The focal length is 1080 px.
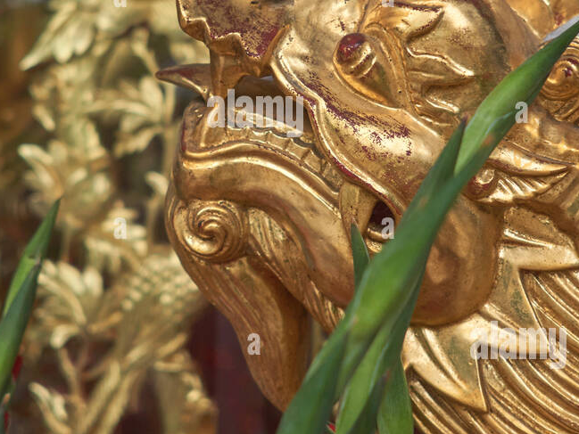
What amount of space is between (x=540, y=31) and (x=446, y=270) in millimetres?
180

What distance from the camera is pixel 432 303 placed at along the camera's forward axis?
0.67m

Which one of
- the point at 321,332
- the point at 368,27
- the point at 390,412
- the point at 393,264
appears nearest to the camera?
the point at 393,264

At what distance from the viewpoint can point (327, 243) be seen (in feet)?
2.21

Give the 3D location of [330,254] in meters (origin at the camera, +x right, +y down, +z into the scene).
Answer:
(0.03, 0.02, 0.67)

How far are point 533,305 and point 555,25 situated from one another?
0.61 feet

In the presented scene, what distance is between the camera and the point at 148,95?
4.03ft

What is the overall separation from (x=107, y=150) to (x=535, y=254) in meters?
0.67

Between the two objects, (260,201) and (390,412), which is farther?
(260,201)

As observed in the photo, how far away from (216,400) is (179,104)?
0.34 metres

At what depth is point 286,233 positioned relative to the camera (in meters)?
0.70

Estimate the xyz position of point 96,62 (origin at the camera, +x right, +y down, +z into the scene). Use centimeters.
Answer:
(-22, -18, 123)

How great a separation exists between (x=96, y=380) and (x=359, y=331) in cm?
94

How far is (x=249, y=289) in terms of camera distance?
28.6 inches

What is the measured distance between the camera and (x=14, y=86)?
4.06 ft

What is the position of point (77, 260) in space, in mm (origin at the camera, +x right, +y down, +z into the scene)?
(-242, 50, 1235)

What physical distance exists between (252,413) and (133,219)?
0.84 feet

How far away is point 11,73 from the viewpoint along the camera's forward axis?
1.23 m

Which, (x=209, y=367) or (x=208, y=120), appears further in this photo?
(x=209, y=367)

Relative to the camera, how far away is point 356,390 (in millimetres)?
353

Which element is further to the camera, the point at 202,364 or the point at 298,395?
the point at 202,364

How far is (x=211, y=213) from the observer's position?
0.69 metres

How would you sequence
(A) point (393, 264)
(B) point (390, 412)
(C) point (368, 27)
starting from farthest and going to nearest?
1. (C) point (368, 27)
2. (B) point (390, 412)
3. (A) point (393, 264)
